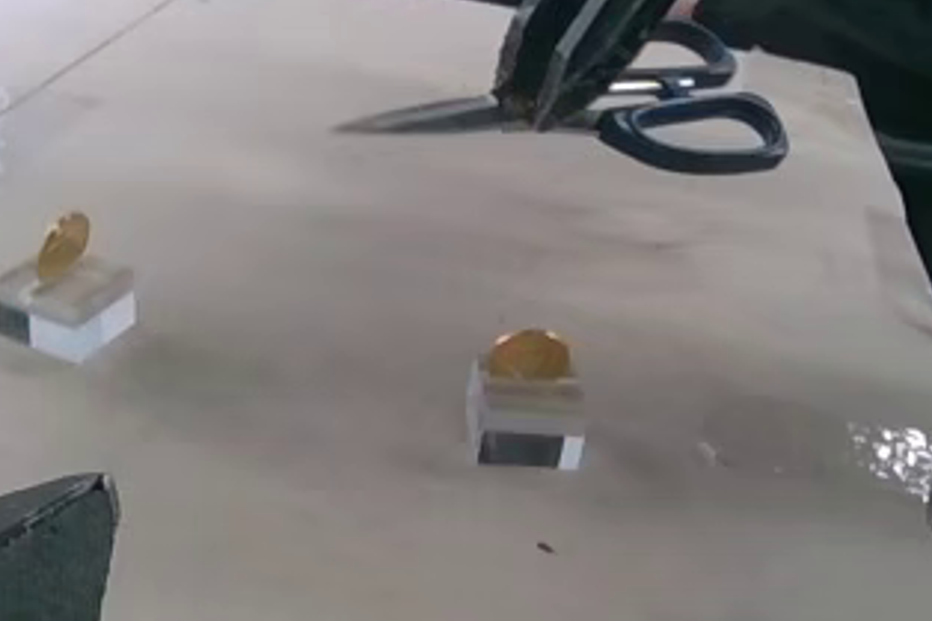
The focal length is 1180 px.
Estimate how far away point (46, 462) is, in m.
0.293
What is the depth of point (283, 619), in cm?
25.7
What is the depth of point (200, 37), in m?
0.583
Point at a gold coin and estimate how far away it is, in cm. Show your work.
Pixel: (66, 242)
Edges: (40, 281), (84, 214)
Apparent size = √((84 − 40)² + (281 − 214)²) = 80 px
True size ≈ 2.3 cm
Distance from the camera = focal length × true size ÷ apparent size = 1180 × 2.3 ÷ 80 = 33.9 cm
